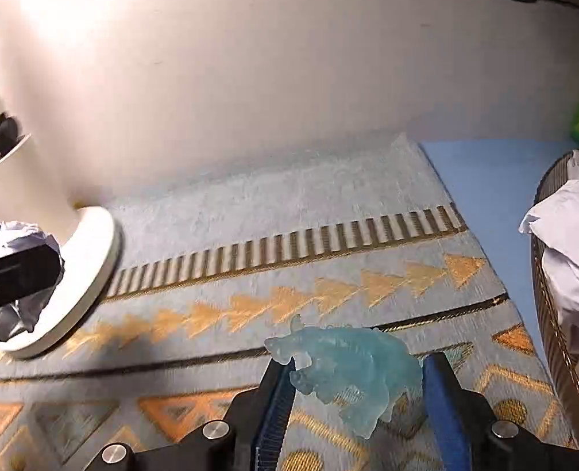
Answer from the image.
From the viewpoint of this photo, the spot at (313,148) is 30.6 cm away.
From the viewpoint of this photo, the spot at (475,288) is 18.8 cm away.
From the viewpoint of this photo, the spot at (520,386) is 13.8 cm away.
From the viewpoint of this photo, the spot at (404,370) is 11.6 cm away.
